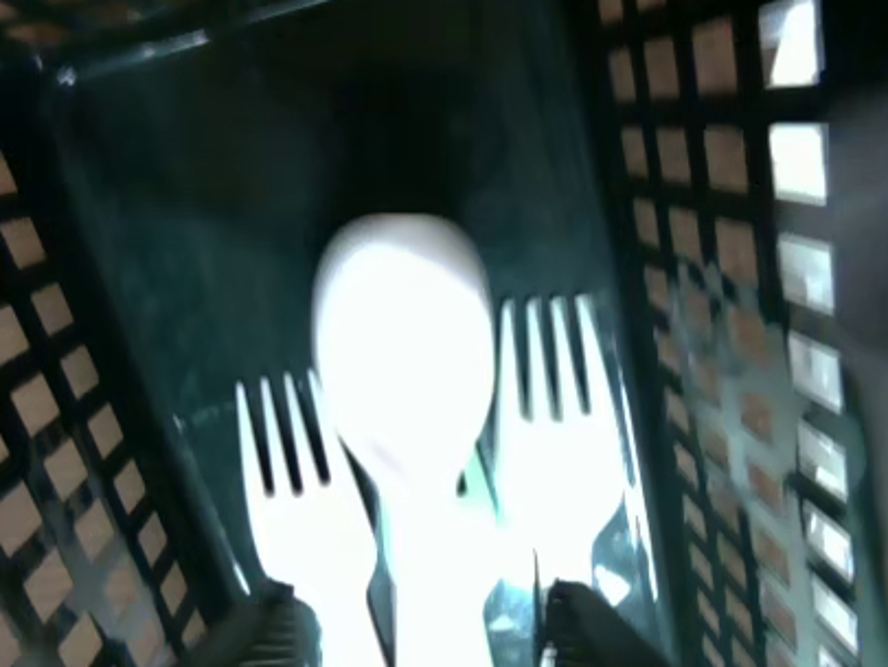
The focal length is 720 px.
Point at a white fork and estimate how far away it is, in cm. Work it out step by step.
Position in the image: (562, 466)
Opposite edges: (495, 451), (619, 435)
Apparent span = sqrt((619 - 495)**2 + (451 - 435)**2) = 125 px
Physical span ~ 2.7 cm
Depth = focal length * physical span / apparent span = 720 * 2.7 / 125 = 15.6 cm
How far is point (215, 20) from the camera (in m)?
0.13
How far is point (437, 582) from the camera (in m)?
0.15
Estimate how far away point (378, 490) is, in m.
0.15
